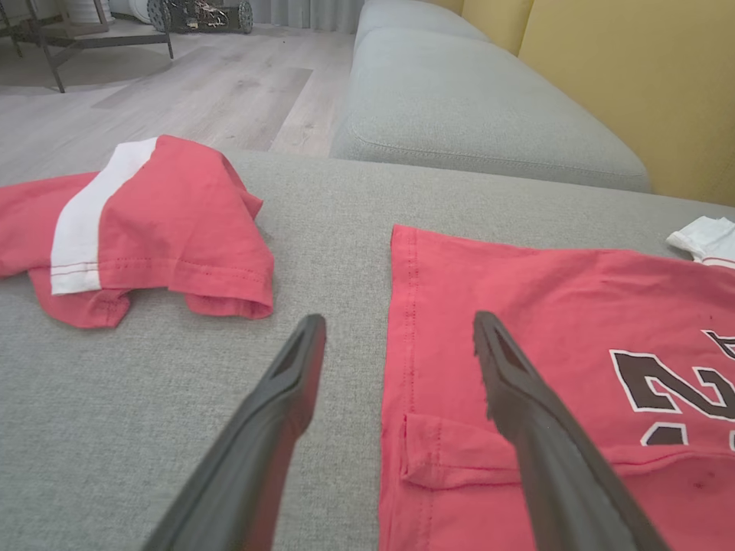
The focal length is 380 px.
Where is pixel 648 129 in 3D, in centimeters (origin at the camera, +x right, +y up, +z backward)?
(54.7, 28.7, -68.5)

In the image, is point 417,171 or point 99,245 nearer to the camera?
point 99,245

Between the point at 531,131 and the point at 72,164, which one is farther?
the point at 72,164

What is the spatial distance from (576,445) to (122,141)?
1566 millimetres

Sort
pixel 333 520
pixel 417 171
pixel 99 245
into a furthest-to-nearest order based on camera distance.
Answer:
1. pixel 417 171
2. pixel 99 245
3. pixel 333 520

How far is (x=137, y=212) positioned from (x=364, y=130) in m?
0.449

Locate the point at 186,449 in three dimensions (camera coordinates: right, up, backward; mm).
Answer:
(-86, -83, -179)

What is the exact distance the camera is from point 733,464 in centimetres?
16.8

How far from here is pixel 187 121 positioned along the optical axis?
1.468 m

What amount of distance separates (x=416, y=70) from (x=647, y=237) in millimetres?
683

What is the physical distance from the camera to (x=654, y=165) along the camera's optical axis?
0.660 metres

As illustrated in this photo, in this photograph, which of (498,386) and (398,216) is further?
(398,216)

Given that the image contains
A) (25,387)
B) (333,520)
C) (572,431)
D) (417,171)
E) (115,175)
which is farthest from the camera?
(417,171)

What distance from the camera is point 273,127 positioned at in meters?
1.502

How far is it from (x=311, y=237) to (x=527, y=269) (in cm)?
16.8

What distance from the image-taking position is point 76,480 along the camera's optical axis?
0.552 feet

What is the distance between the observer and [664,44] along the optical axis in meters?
0.664

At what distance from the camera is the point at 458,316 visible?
231 millimetres

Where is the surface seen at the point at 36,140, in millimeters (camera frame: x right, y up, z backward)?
(-1062, 434, -1254)

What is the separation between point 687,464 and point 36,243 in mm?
398

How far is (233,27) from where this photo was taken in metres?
2.817

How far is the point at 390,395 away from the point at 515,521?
0.081 m

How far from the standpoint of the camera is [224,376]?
0.206 m
